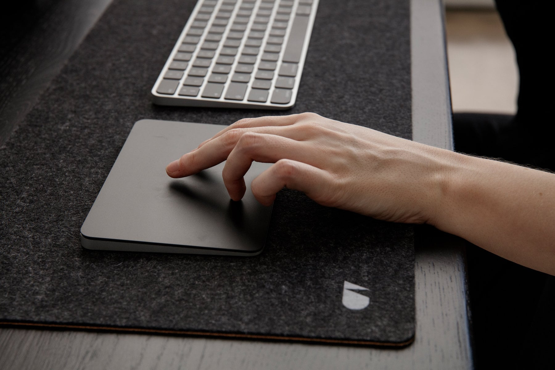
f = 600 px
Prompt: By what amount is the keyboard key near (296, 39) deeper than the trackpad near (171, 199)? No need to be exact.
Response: 152 mm

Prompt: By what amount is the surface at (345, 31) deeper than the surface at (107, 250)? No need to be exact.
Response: 196 mm

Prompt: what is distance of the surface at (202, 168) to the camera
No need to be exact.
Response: 410 mm

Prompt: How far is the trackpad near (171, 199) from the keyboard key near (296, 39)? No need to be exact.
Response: 226 mm

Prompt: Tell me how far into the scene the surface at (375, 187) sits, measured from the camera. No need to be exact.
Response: 395 mm

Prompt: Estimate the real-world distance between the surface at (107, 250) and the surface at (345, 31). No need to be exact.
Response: 322 mm

